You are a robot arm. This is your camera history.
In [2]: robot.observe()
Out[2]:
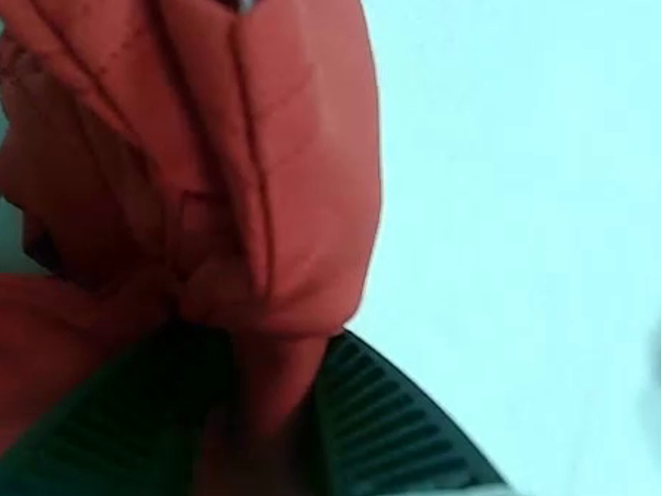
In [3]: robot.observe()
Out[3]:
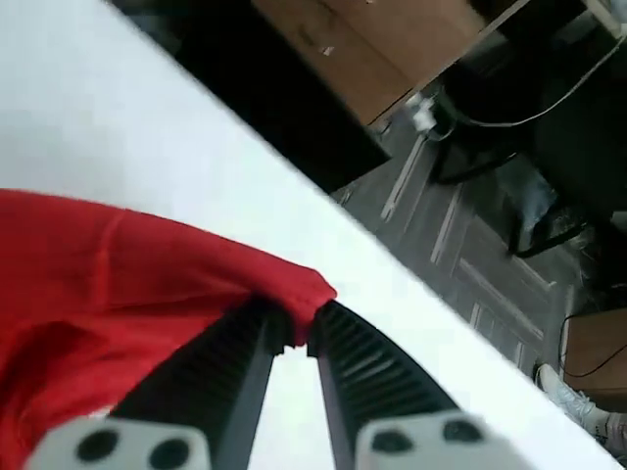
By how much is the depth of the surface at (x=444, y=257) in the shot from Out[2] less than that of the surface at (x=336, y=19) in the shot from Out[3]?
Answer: 94.8 cm
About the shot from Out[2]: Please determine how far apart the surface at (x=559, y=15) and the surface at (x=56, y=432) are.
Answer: approximately 15.3 cm
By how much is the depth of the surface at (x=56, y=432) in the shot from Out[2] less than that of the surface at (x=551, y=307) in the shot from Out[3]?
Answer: 162.7 cm
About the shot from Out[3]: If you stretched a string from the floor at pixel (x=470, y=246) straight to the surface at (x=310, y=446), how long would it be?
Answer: approximately 143.1 cm
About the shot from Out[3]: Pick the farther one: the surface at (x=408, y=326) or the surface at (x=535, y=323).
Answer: the surface at (x=535, y=323)
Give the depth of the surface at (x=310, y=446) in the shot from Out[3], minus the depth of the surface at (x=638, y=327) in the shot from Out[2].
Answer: 12.1 cm
